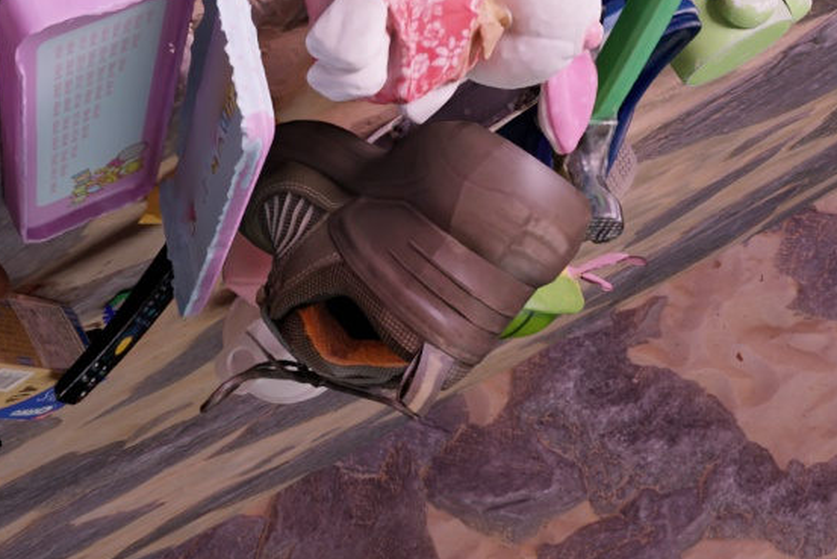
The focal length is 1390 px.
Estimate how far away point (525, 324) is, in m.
0.748
